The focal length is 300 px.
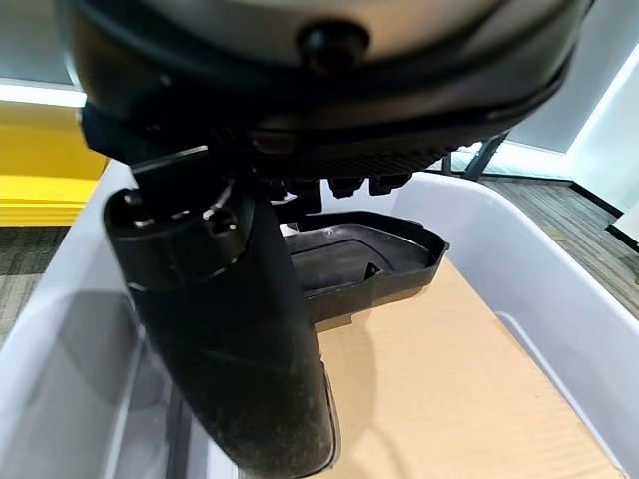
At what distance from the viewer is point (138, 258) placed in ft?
0.179

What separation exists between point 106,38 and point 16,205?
701mm

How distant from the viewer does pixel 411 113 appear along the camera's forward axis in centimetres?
5.4

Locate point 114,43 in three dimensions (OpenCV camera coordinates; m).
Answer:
(-0.029, -0.029, 0.043)

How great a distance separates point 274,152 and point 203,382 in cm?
5.3

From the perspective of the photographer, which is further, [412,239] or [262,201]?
[412,239]

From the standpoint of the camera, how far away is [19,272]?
2.098 feet

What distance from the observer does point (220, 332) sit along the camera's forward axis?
0.208 ft

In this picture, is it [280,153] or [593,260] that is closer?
[280,153]

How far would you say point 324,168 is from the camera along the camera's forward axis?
0.216 feet

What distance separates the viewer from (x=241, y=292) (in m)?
0.062

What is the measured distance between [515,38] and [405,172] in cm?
3.3

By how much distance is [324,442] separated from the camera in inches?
3.90

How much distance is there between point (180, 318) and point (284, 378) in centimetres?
3.0

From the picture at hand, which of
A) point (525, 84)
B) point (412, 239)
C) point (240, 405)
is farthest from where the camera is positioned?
point (412, 239)

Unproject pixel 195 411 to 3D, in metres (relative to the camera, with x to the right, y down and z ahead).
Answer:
(-0.031, 0.040, 0.074)

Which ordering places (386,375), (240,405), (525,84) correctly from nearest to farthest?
(525,84), (240,405), (386,375)

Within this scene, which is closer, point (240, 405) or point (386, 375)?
point (240, 405)

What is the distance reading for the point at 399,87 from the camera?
5.0 centimetres

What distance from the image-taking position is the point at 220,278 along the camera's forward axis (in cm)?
5.9

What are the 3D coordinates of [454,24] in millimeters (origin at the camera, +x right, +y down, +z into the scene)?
(20, -33, 44)
